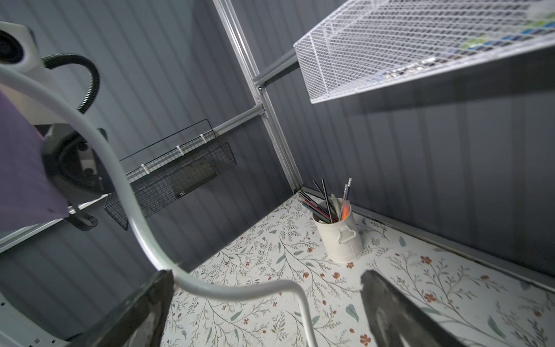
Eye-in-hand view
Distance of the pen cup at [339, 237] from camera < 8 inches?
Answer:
no
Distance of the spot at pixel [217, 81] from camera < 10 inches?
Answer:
no
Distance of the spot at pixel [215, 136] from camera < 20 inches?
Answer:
no
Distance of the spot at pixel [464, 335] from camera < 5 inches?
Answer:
no
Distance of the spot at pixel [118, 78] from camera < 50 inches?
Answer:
yes
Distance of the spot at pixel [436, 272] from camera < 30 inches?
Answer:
yes
